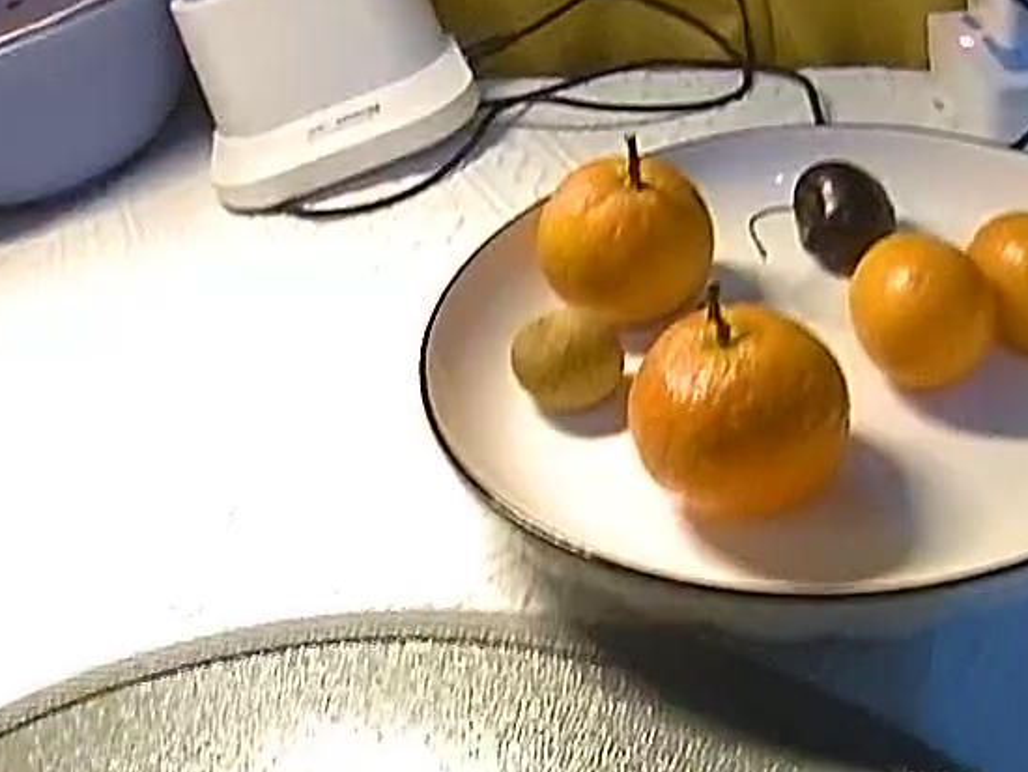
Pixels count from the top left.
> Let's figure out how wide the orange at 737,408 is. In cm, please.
4.2 centimetres
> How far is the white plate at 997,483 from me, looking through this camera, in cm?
22.6 centimetres
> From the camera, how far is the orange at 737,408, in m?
0.211 metres
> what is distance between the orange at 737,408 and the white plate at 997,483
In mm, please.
61 millimetres
